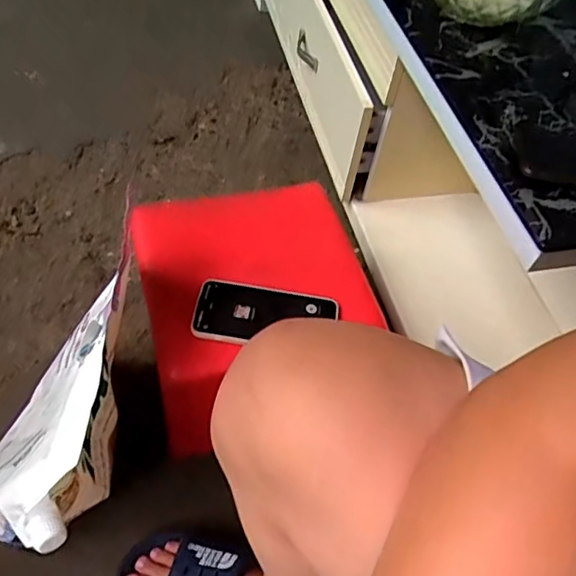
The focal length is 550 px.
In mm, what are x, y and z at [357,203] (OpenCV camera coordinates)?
(125, -153, 997)

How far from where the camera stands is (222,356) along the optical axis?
0.613 m

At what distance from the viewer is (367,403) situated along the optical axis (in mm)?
284

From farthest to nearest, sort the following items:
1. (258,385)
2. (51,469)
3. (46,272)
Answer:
(46,272)
(51,469)
(258,385)

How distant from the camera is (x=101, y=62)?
5.354 ft

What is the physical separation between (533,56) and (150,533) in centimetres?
78.5

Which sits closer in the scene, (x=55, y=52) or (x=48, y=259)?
(x=48, y=259)

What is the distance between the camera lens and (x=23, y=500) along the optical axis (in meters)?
0.437

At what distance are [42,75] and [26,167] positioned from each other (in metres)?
0.316

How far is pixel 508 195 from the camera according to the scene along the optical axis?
0.541 meters

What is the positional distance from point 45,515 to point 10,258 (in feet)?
2.384

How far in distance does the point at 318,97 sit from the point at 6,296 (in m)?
0.667

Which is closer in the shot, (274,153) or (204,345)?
(204,345)

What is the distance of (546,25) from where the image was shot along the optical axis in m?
0.731

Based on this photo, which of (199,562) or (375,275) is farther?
(375,275)

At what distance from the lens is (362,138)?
2.912ft

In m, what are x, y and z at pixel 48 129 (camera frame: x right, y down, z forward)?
(-0.578, -0.381, 1.334)

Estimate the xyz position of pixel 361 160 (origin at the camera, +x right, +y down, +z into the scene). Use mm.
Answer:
(126, -220, 957)

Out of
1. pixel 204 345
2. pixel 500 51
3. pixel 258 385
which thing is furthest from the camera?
pixel 500 51

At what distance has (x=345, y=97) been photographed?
903 mm

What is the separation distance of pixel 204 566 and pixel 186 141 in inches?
34.71

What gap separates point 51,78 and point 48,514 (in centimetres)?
118.8

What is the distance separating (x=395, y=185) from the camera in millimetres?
1011
